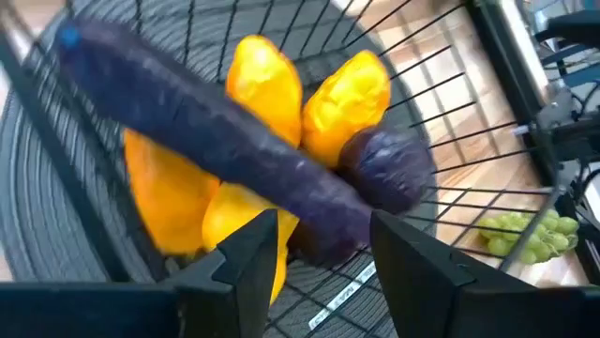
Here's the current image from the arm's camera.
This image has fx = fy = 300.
1. Of the two, the long purple eggplant at (216, 149) and the spot at (115, 213), which is closest to the camera?
the long purple eggplant at (216, 149)
2. Which is further into the scene, the spot at (373, 269) or the spot at (397, 163)?
the spot at (373, 269)
3. Measured from the camera, is the spot at (456, 220) farther than the spot at (22, 23)?
yes
4. The spot at (501, 212) — depth? No need to be exact. Say it as you would aloud.
four hundred nine millimetres
5. Work out how far the long purple eggplant at (216, 149) is from the spot at (397, 163). No need to be exact. Say it as you would aloud.
one hundred fourteen millimetres
